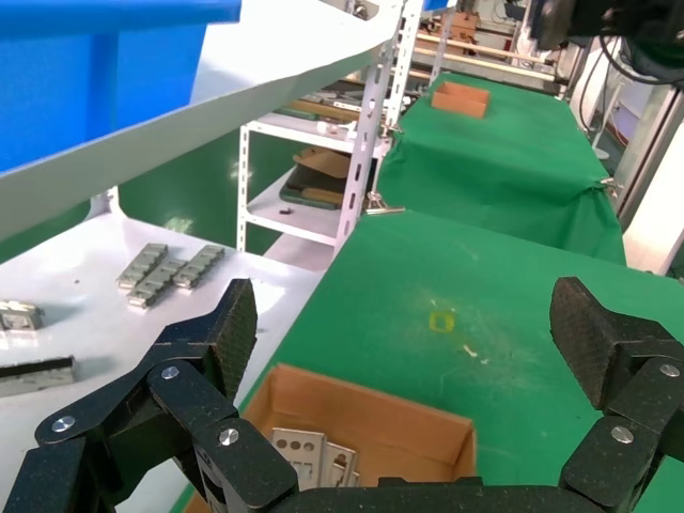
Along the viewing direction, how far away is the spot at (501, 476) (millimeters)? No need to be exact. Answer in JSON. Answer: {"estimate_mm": 412}
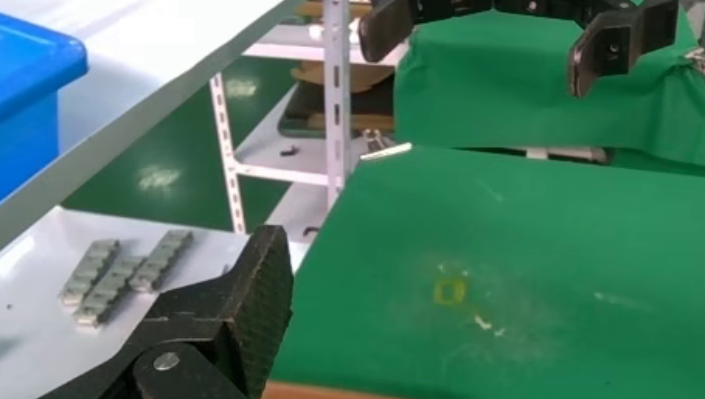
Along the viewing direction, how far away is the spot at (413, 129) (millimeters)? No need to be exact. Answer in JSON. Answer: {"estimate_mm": 1551}
